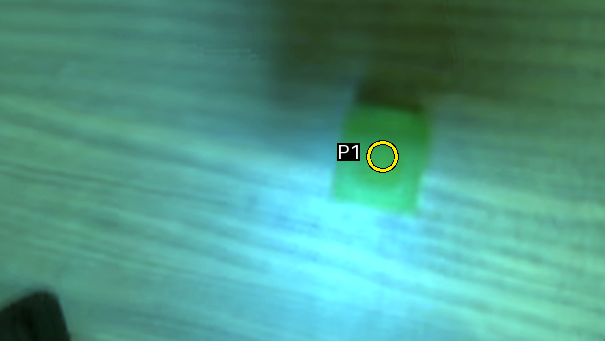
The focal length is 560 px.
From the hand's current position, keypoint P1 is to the right.
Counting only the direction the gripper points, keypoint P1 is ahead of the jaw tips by 7.0 centimeters.
